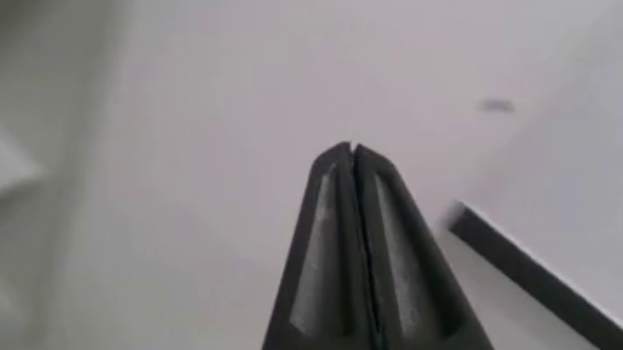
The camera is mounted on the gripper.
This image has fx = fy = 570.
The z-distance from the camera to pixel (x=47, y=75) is 0.40 m.
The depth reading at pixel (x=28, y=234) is 0.46 m.
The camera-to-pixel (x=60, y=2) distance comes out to 0.38 m.
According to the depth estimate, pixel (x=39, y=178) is 0.44 m from the camera.
